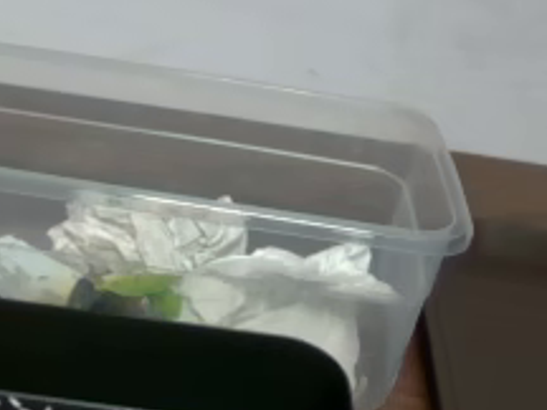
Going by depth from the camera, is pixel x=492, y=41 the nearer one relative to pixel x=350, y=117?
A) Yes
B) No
B) No
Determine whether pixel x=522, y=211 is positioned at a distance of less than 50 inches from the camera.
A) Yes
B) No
A) Yes
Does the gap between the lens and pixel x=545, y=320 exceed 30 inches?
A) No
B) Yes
A) No
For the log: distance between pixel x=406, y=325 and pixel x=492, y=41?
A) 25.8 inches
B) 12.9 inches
B) 12.9 inches
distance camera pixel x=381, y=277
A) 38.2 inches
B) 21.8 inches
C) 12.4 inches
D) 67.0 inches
C) 12.4 inches
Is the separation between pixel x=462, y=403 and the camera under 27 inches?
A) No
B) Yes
B) Yes
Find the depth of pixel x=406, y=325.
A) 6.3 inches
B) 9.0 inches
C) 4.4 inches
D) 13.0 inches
D) 13.0 inches
